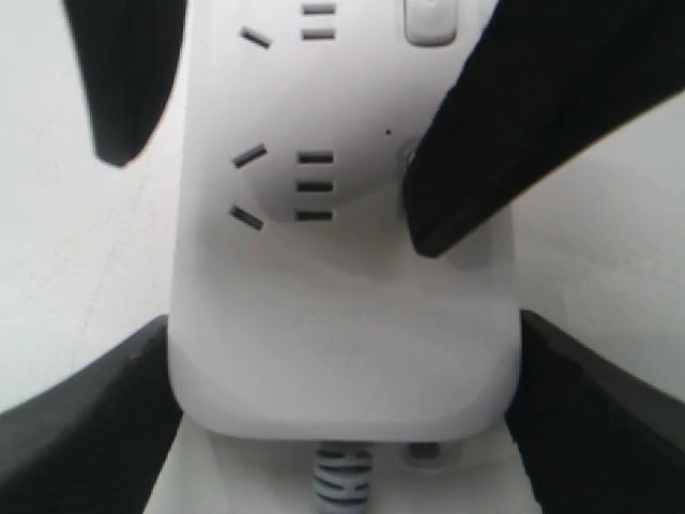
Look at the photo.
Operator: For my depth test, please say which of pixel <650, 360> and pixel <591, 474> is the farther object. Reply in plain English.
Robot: Measured from the camera, the farther of pixel <650, 360> and pixel <591, 474> is pixel <650, 360>.
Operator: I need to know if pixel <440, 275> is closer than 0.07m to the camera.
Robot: no
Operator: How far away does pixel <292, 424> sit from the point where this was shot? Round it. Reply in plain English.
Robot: In this image, the depth of pixel <292, 424> is roughly 0.10m.
